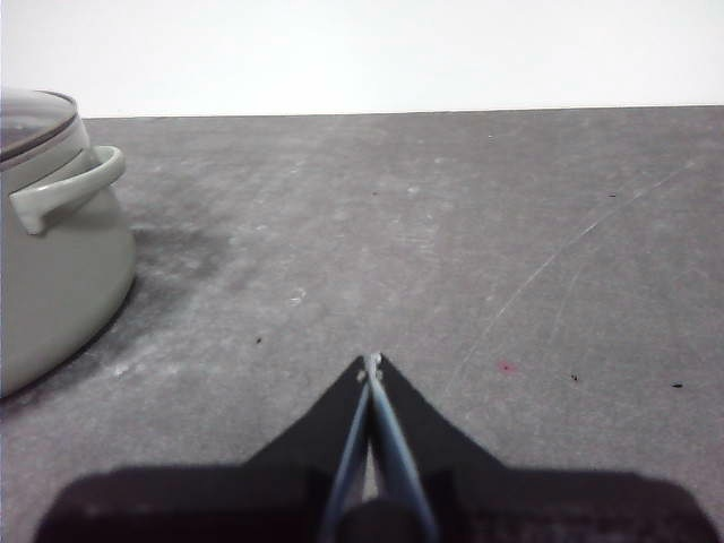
[request] I want to know how far pixel (199,44) is from the camera. [centimeters]
[reply] ~77.2 centimetres
[request] I want to know how far pixel (120,378) is from the camera. [centimeters]
[reply] ~32.0 centimetres
[request] I want to know how far pixel (496,88) is from the camera. [centimeters]
[reply] ~71.5 centimetres
[request] I want to know how far pixel (503,328) is from the camera. [centimeters]
[reply] ~33.0 centimetres
[request] I want to know how far pixel (519,454) is from the camera. [centimeters]
[reply] ~25.1 centimetres
[request] I want to know how far pixel (395,511) is from the camera. [centimeters]
[reply] ~8.7 centimetres
[request] How far off is pixel (301,78) from pixel (199,44) (centimeters)?
[reply] ~16.2 centimetres
